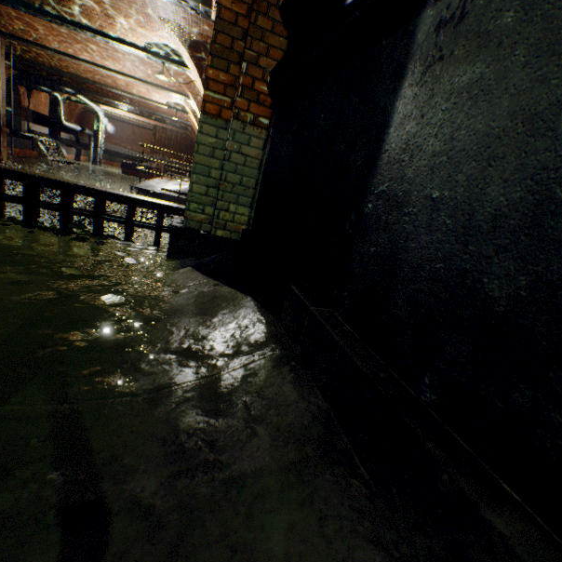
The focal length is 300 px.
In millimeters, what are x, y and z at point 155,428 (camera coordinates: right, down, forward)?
(-466, 550, 1095)

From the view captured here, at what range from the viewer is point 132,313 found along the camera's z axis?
198 centimetres

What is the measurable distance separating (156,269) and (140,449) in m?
2.10

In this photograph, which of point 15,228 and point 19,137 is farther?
point 19,137

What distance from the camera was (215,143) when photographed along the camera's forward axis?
9.71ft

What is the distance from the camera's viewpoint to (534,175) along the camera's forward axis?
0.65m

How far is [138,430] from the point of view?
3.60 feet

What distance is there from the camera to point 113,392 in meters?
1.27

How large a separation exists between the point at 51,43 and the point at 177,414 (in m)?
18.7

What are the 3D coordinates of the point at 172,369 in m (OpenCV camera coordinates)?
(-0.52, 0.43, 1.41)

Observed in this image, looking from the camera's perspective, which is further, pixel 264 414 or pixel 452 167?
pixel 264 414

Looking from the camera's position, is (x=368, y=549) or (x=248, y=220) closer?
(x=368, y=549)

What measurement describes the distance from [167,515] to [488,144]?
1.30 meters

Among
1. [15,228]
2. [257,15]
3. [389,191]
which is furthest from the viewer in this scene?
[15,228]

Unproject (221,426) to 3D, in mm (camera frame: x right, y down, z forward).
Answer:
(-214, 526, 1064)

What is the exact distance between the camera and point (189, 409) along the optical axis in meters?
1.16

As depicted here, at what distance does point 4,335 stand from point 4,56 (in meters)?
21.3

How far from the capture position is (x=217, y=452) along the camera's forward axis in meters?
0.97

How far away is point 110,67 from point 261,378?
18389mm

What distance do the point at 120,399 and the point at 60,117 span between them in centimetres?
3386

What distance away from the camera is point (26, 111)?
25.0 metres

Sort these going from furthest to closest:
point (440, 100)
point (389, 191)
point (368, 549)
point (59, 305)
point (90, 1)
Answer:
point (90, 1), point (59, 305), point (389, 191), point (440, 100), point (368, 549)

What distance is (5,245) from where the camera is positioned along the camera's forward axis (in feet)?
9.70
